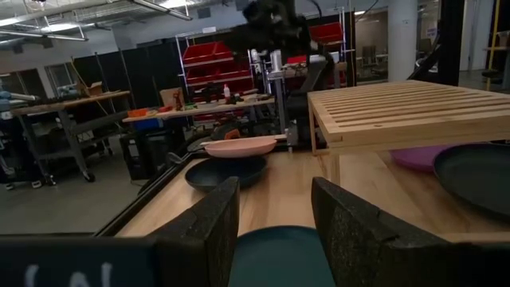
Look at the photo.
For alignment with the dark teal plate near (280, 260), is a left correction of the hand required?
Nope
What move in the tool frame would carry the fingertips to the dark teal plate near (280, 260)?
Right by 0.8 inches; down by 7.8 inches; forward by 6.6 inches
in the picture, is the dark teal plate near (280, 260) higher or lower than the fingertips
Lower
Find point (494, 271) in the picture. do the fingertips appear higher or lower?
Higher
